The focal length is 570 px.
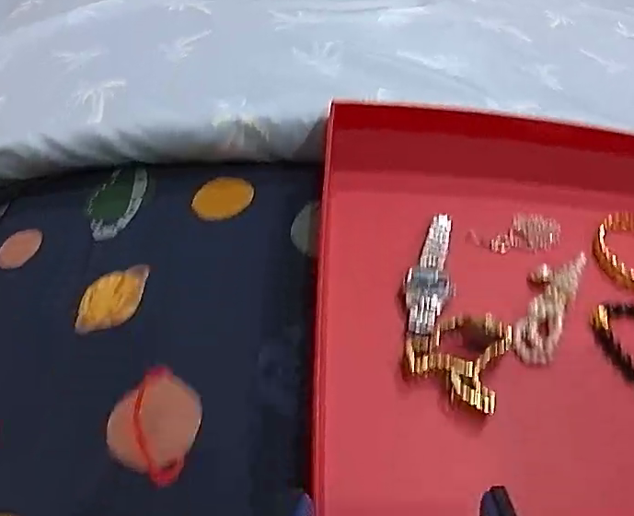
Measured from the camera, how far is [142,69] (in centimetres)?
36.3

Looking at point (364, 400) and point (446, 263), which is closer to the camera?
point (364, 400)

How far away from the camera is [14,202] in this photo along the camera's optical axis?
0.341 meters

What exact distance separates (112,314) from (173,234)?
0.061m

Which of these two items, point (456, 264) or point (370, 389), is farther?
point (456, 264)

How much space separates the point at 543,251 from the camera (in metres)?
0.294

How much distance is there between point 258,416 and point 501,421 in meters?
0.101

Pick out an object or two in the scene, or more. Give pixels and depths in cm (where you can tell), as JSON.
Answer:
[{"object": "cloth", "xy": [100, 494], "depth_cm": 19.8}, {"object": "light blue quilt", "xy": [376, 24], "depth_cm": 42.0}, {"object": "red tray", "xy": [597, 485], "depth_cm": 19.6}, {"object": "pearl bracelet", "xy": [547, 314]}, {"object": "gold chain", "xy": [459, 360]}, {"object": "silver watch", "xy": [429, 284], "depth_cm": 26.4}]

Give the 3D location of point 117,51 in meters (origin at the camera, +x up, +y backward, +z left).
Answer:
(0.157, -0.385, 0.150)

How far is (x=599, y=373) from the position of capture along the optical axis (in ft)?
0.771

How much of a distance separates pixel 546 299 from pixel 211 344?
6.29 inches

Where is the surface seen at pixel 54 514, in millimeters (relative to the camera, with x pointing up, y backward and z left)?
(-95, -191, 108)

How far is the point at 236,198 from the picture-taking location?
326 millimetres

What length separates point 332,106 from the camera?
1.006ft

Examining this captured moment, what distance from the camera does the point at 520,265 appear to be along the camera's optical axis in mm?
285

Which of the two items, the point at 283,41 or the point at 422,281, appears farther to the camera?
the point at 283,41

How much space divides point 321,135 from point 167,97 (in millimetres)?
100

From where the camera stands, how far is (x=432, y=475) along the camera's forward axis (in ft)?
0.665
